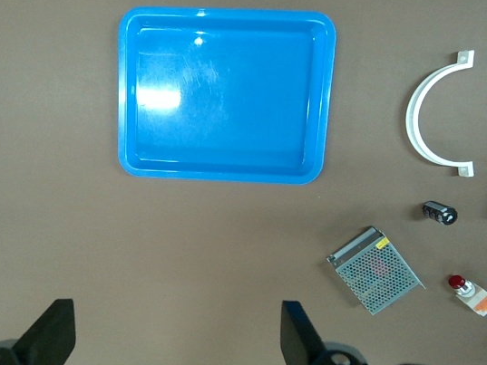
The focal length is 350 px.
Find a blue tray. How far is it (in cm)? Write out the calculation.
Pixel: (224, 88)
Edge pixels: (119, 91), (328, 98)
Apparent size = √((328 − 119)² + (98 − 91)²) = 209 px
Actual size ≈ 33.2 cm
Distance from the camera = focal length × actual size ÷ apparent size = 350 × 33.2 ÷ 209 = 55.6 cm
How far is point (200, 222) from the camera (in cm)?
62.1
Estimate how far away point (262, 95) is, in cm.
57.6
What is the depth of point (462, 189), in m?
0.59
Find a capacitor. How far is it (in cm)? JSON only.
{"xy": [437, 211], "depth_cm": 56.1}
